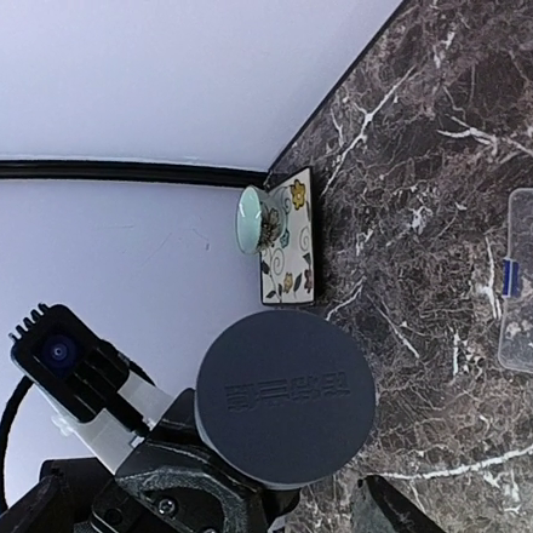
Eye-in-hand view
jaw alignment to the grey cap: 0.020 metres right / 0.015 metres up
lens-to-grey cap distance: 0.108 metres
